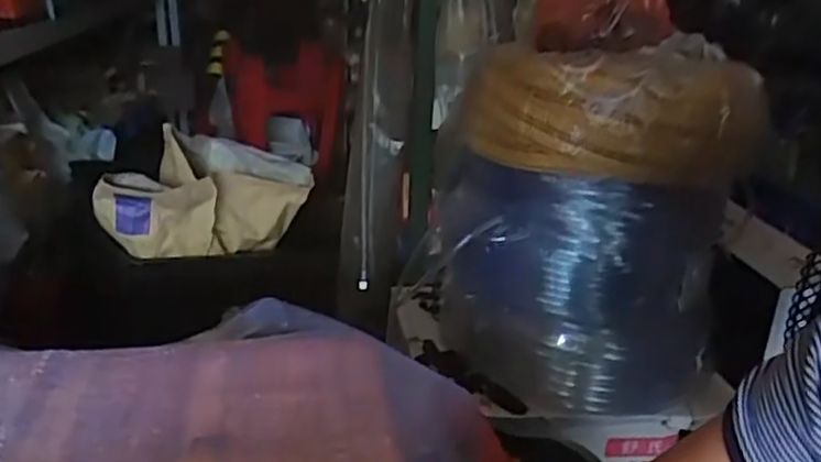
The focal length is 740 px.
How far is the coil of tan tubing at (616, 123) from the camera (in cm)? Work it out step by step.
Endpoints: (467, 100), (767, 125)
Real size ≈ 36.5 cm
Size in pixels = √((767 - 467)² + (125 - 100)²) = 301 px
Distance from the camera = focal length × real size / size in pixels = 740 × 36.5 / 301 = 89.7 cm
